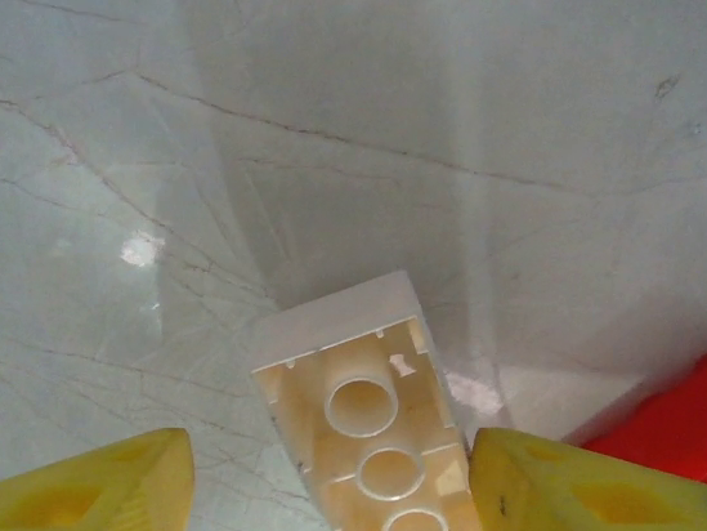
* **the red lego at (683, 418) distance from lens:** 4.1 in
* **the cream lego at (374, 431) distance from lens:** 3.6 in
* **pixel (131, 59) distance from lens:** 3.5 in
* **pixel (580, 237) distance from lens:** 4.1 in
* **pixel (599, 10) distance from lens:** 3.6 in
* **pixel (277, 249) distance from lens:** 4.0 in
